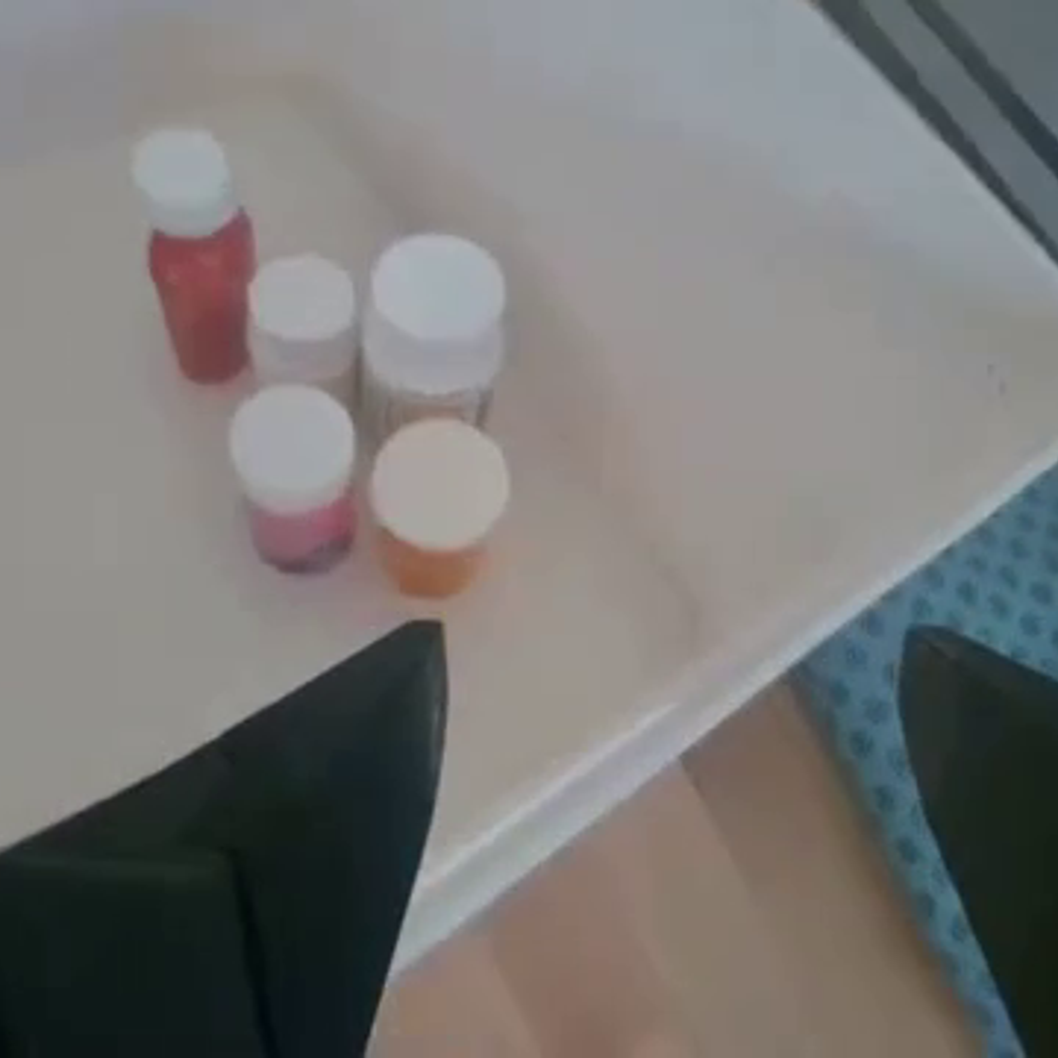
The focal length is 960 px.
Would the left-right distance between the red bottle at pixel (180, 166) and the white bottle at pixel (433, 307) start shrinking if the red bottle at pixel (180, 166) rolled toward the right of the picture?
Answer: Yes
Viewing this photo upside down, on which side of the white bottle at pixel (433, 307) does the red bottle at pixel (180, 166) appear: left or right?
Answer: Right
